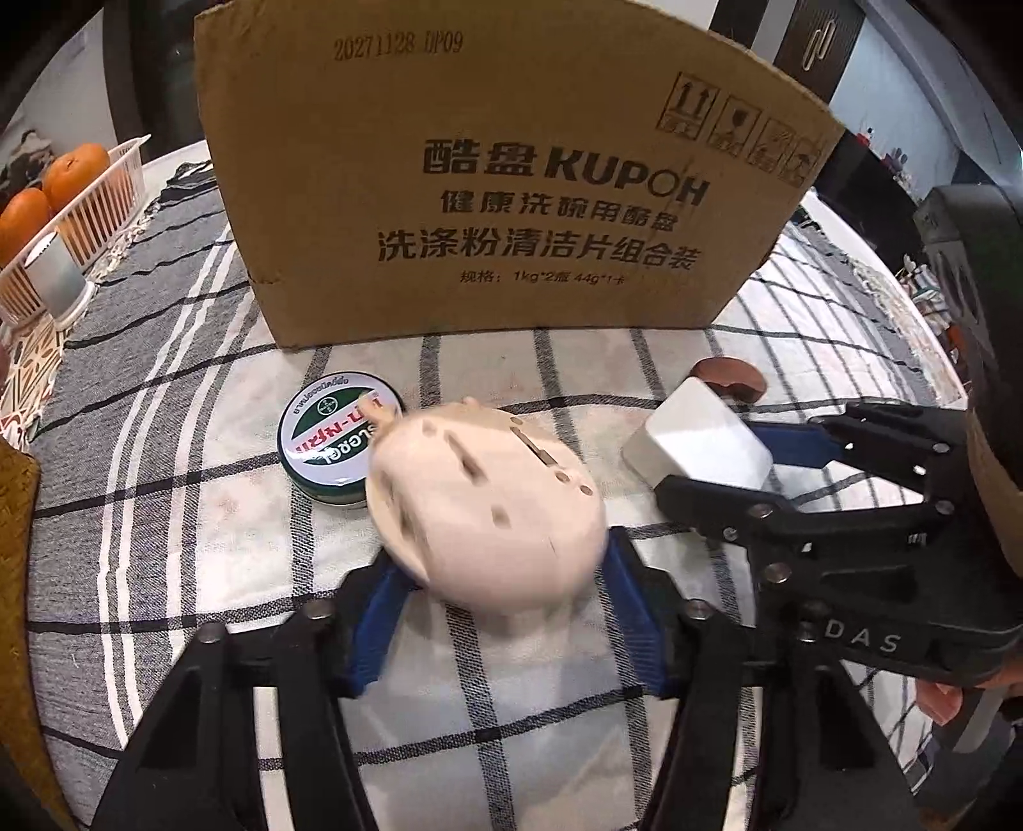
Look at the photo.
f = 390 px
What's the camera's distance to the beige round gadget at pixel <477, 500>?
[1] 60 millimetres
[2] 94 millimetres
2

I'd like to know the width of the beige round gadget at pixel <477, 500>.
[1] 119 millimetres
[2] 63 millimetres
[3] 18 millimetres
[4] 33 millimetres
2

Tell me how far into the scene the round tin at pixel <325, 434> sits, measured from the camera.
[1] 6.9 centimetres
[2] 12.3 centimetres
2

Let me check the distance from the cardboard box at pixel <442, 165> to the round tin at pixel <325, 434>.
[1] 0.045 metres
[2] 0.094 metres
2

